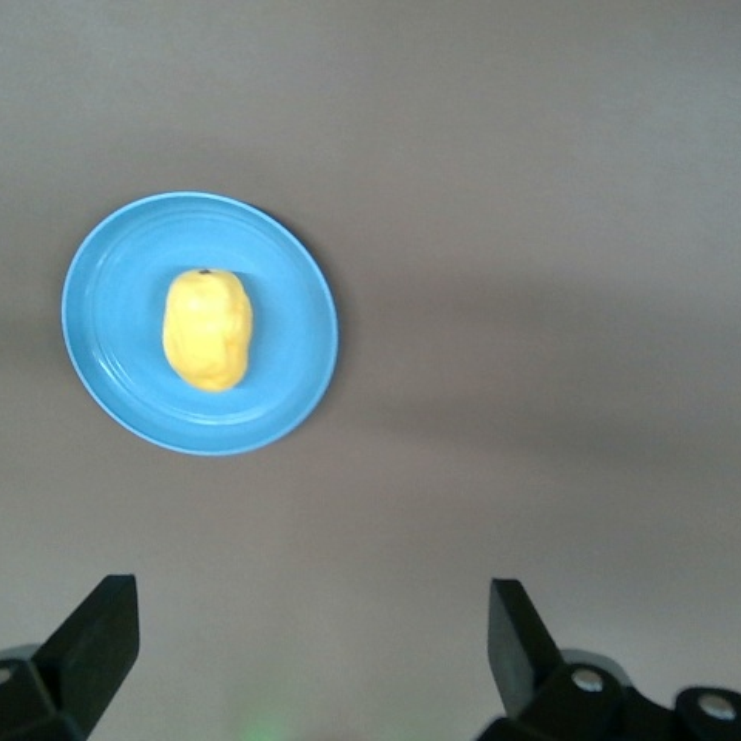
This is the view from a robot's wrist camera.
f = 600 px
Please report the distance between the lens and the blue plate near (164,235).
0.422 m
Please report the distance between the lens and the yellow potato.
0.397 m
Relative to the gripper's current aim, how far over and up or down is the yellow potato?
0.086 m left, 0.075 m up
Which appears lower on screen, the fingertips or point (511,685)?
point (511,685)
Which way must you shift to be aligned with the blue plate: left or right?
left
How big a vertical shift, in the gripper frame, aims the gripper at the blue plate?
0.126 m up
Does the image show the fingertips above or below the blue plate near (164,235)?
below
